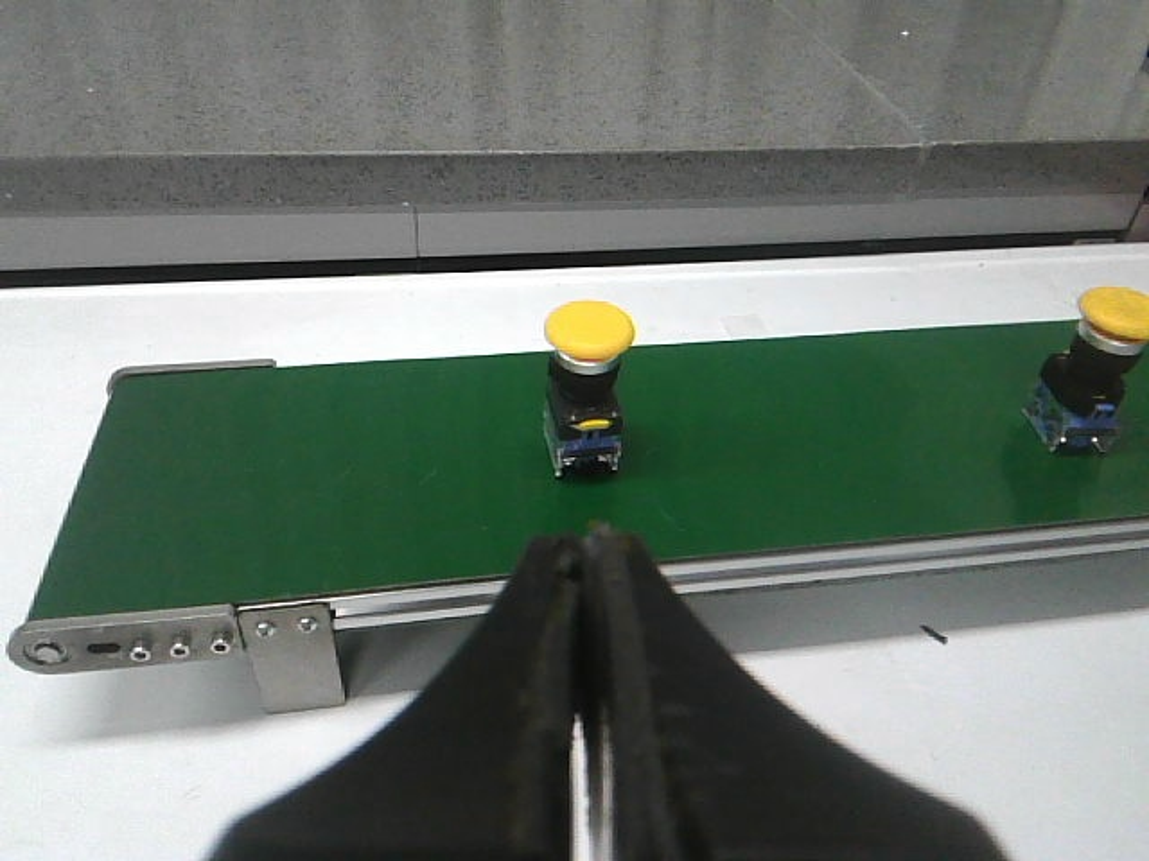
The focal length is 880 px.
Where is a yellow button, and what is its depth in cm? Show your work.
Pixel: (587, 330)
Edge pixels: (544, 330), (634, 330)
Span in pixels = 634 - 544 = 90 px
Physical span ≈ 3.8 cm
Depth = focal length × physical span / span in pixels = 880 × 3.8 / 90 = 37.2 cm
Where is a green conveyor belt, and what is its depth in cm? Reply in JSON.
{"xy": [264, 483], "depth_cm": 38.7}
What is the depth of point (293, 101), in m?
0.646
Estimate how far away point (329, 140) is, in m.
0.599
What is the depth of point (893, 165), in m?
0.650
